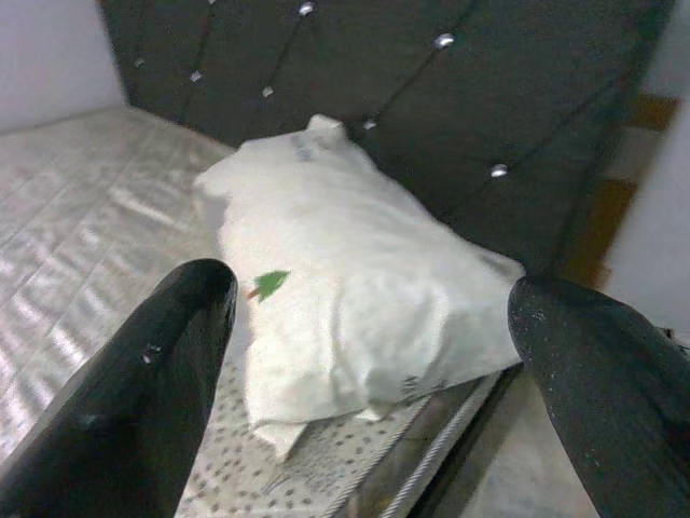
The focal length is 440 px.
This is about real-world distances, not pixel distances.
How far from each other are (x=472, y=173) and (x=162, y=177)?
71.1 centimetres

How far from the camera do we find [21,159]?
1082 mm

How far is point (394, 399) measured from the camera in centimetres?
52.7

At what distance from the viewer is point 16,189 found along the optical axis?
37.96 inches

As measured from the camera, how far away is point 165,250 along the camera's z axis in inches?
31.59

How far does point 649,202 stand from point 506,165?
447 millimetres

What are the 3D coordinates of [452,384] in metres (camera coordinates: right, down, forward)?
(0.131, 0.157, 0.558)

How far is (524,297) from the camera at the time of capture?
3.82 inches

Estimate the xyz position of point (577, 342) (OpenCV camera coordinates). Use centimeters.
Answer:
(4.0, 1.4, 7.7)

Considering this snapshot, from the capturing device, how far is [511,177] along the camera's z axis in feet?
2.390

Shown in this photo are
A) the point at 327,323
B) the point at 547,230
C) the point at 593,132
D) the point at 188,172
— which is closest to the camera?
the point at 327,323

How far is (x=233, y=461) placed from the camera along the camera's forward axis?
0.486m

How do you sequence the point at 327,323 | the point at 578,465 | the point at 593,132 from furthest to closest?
the point at 593,132 → the point at 327,323 → the point at 578,465

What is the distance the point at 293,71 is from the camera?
2.991 feet

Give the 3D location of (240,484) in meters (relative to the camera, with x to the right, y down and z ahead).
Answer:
(-0.115, 0.237, 0.466)

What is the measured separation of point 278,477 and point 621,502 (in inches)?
18.29

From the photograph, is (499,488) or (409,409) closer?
(409,409)

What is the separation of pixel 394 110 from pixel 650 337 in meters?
0.793

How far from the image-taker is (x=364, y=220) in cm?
59.2

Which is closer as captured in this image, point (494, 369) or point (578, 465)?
point (578, 465)

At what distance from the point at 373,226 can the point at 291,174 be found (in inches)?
7.34

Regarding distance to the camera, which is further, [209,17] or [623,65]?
[209,17]
